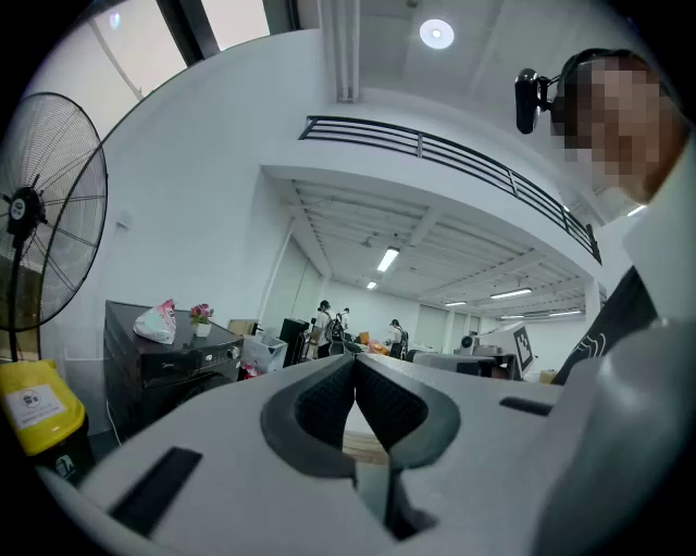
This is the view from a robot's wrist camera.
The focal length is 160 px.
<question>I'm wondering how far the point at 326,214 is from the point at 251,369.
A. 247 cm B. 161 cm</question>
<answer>A.</answer>
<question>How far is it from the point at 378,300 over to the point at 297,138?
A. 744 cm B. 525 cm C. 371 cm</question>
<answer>B.</answer>
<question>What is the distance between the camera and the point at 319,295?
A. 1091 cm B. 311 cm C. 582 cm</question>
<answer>C.</answer>
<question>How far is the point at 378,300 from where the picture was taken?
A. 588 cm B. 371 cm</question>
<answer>A.</answer>
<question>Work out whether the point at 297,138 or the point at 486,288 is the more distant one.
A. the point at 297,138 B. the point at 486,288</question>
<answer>B.</answer>
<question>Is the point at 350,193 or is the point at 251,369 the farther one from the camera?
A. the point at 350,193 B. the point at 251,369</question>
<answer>A.</answer>
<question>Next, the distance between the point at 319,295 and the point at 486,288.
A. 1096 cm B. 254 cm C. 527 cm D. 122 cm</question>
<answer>C.</answer>
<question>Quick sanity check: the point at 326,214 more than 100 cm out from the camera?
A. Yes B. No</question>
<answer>A.</answer>
